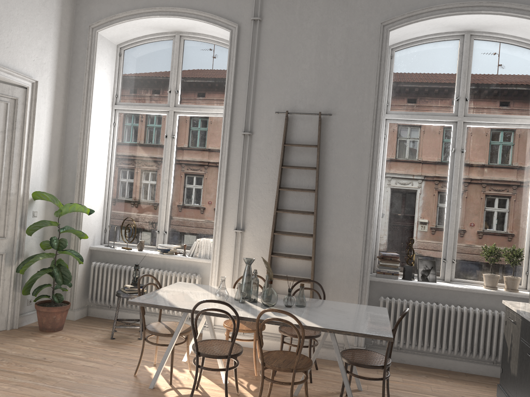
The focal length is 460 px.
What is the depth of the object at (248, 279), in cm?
442.4
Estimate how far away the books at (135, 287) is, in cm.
551.6
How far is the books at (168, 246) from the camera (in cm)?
602.5
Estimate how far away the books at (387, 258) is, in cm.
541.2
